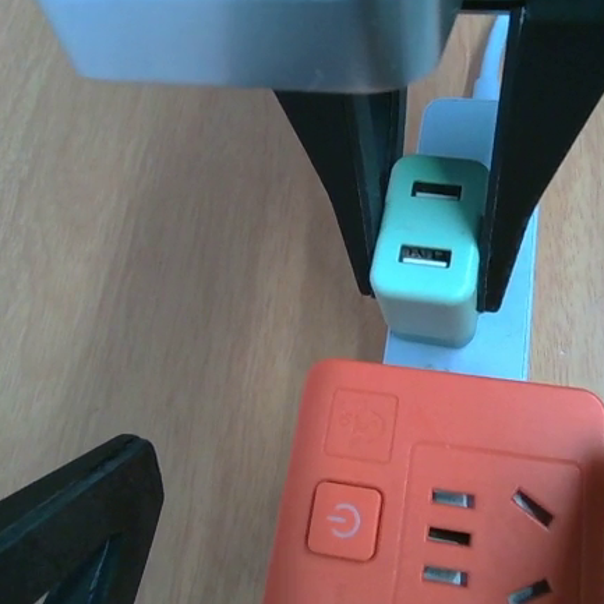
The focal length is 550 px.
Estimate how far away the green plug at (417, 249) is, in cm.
13.3
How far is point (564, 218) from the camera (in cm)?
20.8
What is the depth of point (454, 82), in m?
0.238
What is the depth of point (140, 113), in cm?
25.6
